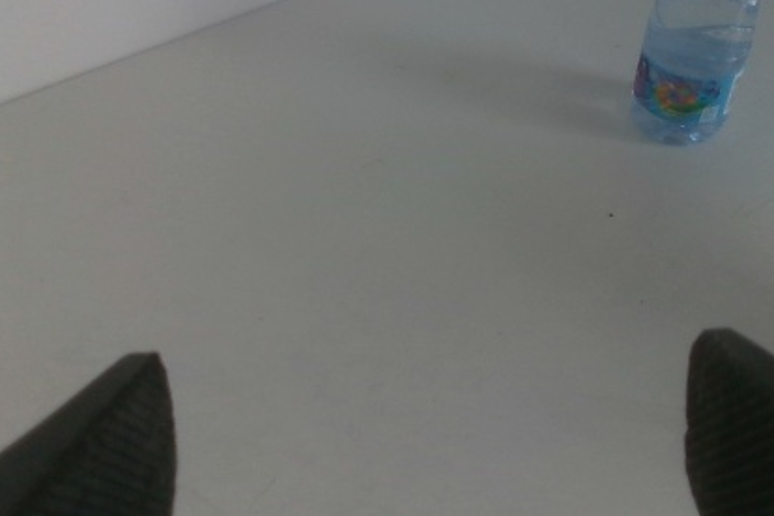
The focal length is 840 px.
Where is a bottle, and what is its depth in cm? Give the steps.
Position in the image: (696, 53)
Opposite edges: (657, 1), (751, 32)
Span in pixels = sqrt((751 - 657)**2 + (32 - 1)**2) = 99 px
Actual span ~ 5.9 cm
Depth = focal length * actual span / span in pixels = 840 * 5.9 / 99 = 50.1 cm
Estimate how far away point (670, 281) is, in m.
0.493
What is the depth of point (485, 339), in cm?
46.5
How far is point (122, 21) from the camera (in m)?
0.632
